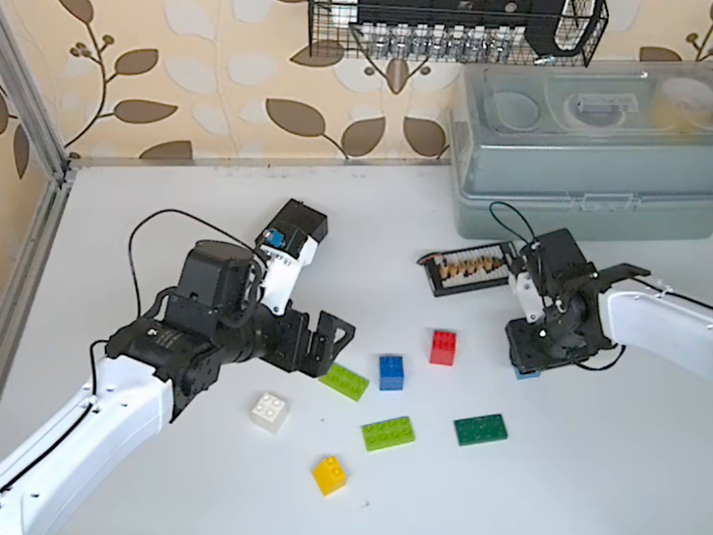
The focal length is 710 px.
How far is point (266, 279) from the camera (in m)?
0.73
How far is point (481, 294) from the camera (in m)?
1.06
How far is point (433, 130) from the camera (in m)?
1.21
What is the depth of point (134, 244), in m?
0.68
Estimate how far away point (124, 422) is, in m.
0.53
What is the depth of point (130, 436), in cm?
54.1
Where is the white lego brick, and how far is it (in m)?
(269, 412), 0.904 m
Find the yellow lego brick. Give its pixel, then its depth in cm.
(329, 469), 86.9 cm
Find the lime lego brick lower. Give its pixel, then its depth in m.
(387, 434), 0.916 m
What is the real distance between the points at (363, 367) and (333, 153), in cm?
43.0
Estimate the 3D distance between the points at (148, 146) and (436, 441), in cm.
71.5
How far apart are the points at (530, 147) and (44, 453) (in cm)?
70.4
